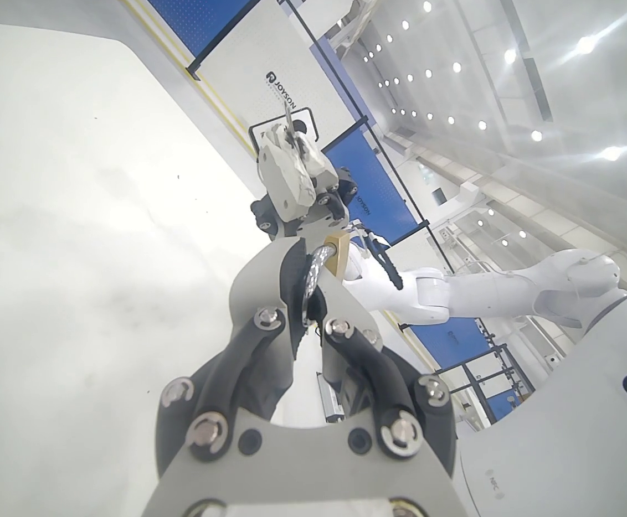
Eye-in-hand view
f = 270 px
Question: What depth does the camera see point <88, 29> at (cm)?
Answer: 153.1

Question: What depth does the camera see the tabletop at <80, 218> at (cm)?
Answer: 26.1

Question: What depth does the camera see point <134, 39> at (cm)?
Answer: 202.1

